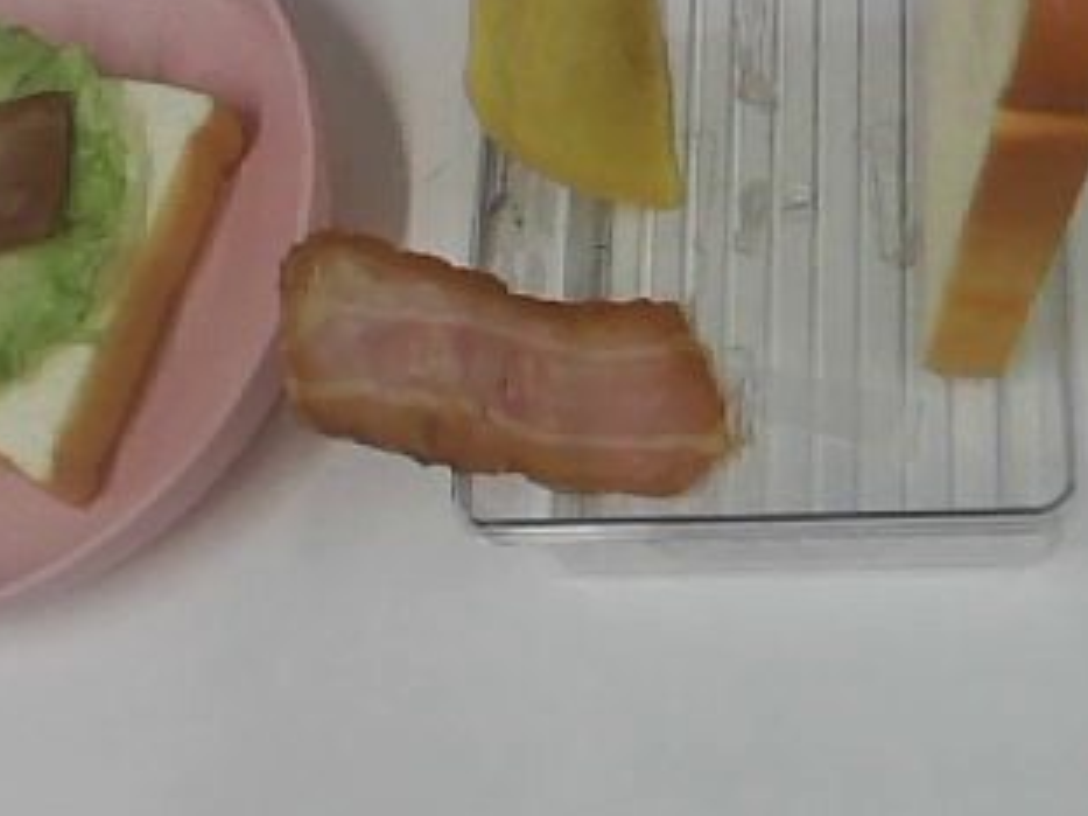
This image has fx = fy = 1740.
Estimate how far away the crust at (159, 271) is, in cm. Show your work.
True span ~ 10.7 cm
Edge pixels: (64, 499), (228, 108)
Apparent span = sqrt((228 - 64)**2 + (499 - 108)**2) = 424 px
Depth = focal length * true span / apparent span = 1740 * 10.7 / 424 = 43.9 cm
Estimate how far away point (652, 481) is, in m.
0.39
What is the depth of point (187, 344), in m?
0.44
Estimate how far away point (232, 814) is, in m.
0.41
